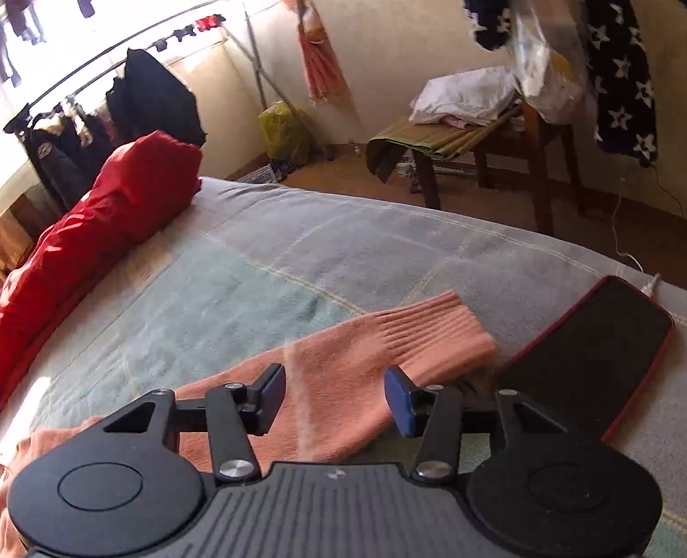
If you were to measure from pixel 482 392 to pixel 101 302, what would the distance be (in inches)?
21.97

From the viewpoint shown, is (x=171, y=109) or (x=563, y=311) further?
(x=171, y=109)

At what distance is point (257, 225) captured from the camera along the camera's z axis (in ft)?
1.35

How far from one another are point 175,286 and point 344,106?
5.144ft

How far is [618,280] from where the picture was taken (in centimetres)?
18.1

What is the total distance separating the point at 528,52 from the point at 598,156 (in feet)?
2.01

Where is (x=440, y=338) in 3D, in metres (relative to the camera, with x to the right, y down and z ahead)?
(0.053, 0.032, 0.178)

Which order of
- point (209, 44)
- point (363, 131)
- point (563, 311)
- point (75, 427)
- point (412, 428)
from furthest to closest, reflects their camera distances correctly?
point (209, 44) > point (363, 131) > point (75, 427) > point (563, 311) > point (412, 428)

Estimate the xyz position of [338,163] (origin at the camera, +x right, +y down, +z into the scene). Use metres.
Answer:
(-0.028, -0.671, 1.869)

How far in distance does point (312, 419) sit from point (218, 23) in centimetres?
244.9

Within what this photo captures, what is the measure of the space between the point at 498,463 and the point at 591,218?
1108mm

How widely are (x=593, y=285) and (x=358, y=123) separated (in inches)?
65.72

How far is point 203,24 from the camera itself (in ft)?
5.19

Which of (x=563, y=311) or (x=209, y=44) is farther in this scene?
(x=209, y=44)

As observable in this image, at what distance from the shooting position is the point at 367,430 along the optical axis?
144 millimetres

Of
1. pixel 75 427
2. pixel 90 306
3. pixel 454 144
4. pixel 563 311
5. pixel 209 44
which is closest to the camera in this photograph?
pixel 563 311

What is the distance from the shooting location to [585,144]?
76.5cm

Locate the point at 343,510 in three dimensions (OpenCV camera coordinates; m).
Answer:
(0.000, 0.038, 0.045)

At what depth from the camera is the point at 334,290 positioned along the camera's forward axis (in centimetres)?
26.3

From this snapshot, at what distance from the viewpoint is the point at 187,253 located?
43.1cm

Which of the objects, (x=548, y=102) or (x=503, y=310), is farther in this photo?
(x=548, y=102)

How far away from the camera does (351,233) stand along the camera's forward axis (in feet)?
1.05

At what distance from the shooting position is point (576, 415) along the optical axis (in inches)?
5.04
